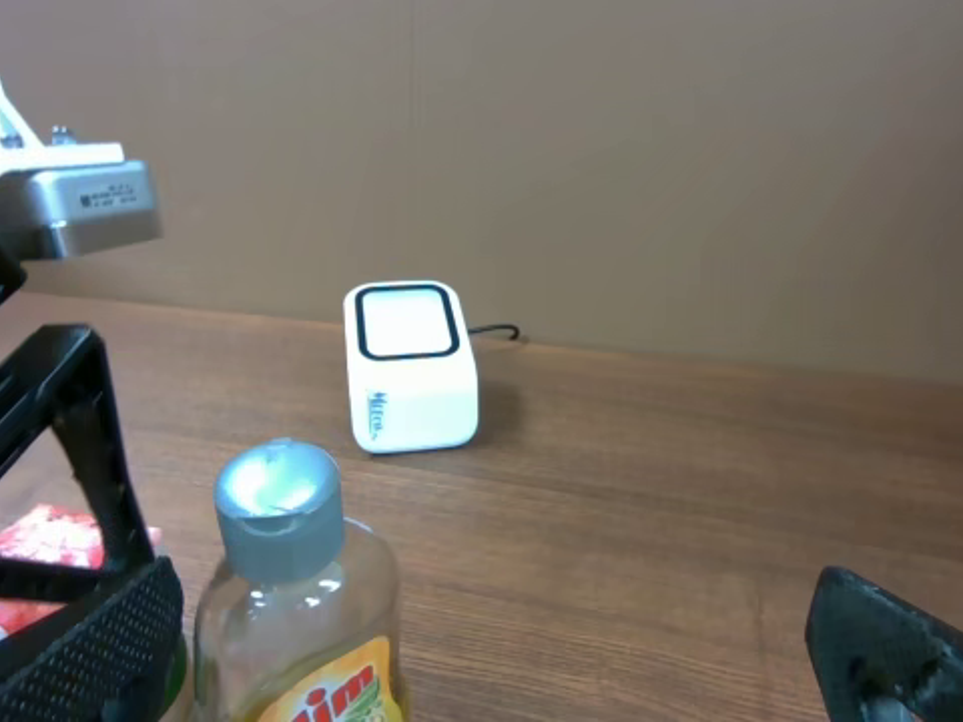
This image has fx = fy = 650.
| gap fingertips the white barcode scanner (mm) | 376 |
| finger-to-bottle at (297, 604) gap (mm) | 94 |
